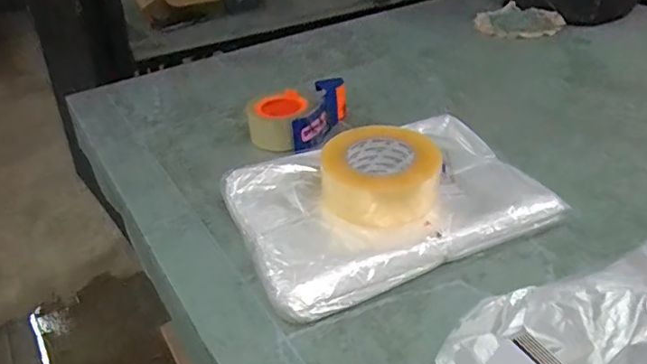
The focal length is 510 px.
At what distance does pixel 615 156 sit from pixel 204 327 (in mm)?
572

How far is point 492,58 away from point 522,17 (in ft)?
0.727

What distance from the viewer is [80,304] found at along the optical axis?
176.7 cm

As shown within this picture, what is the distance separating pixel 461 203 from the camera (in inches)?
22.80

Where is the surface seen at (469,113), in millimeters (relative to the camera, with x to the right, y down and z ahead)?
(242, -114, 853)

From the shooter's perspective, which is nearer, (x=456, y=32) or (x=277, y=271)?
(x=277, y=271)

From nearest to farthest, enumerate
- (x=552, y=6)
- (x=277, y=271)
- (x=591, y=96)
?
(x=277, y=271)
(x=591, y=96)
(x=552, y=6)

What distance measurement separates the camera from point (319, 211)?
57.5 centimetres

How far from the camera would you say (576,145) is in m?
0.734

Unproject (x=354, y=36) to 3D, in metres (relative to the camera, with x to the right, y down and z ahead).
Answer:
(0.070, -0.330, 1.160)

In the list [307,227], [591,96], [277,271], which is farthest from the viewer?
[591,96]

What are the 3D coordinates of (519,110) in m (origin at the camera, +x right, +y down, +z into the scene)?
(0.331, -0.121, 0.868)

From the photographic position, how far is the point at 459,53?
1094 millimetres

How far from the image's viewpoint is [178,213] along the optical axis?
706mm

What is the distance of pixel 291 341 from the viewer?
0.474 m

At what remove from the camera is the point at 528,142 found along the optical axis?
764mm

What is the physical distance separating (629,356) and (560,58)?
818 millimetres

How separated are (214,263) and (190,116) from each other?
388mm

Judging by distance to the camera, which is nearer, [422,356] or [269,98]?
[422,356]

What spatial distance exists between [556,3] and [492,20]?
14.6 centimetres

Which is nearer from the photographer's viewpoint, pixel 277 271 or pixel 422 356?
pixel 422 356

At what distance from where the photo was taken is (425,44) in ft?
3.726

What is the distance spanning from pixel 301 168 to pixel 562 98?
0.532 metres
